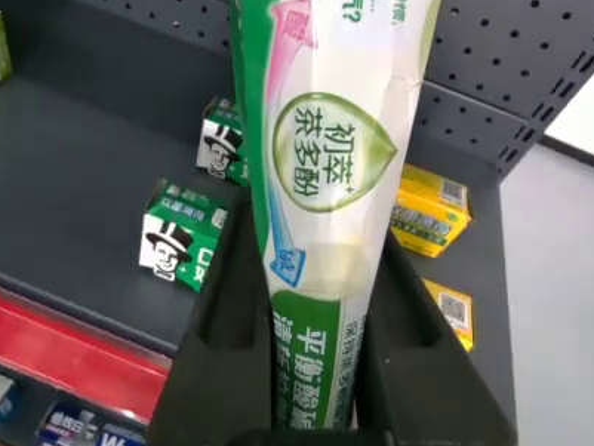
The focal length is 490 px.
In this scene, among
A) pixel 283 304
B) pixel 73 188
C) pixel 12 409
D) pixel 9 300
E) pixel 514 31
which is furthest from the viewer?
pixel 12 409

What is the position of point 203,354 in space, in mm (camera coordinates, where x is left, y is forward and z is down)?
(15, 77, 21)

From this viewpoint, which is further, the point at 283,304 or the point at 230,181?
the point at 230,181

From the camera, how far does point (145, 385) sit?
0.845 feet

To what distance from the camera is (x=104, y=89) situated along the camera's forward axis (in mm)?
382

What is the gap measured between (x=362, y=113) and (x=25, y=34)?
444mm

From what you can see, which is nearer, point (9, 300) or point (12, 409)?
point (9, 300)

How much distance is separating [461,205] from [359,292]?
0.282m

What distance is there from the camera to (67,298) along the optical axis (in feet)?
0.862

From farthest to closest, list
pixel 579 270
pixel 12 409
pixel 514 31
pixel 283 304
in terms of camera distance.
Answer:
pixel 579 270, pixel 12 409, pixel 514 31, pixel 283 304

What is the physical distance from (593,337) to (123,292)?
176.1 centimetres

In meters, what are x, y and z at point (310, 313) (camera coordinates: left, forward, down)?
(-0.002, 0.072, 0.013)

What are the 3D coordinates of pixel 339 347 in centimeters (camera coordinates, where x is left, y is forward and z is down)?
(-0.6, 7.6, 1.9)

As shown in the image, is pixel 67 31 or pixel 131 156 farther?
pixel 67 31

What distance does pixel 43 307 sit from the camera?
0.829 ft

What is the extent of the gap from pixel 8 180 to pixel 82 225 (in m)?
0.062

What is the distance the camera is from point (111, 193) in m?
0.319

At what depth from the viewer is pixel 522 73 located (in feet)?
1.334

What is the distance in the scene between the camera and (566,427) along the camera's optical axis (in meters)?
1.432

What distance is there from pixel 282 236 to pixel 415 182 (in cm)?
28.2

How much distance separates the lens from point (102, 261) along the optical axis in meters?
0.283

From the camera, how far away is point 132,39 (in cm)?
43.4

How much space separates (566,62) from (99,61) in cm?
38.1
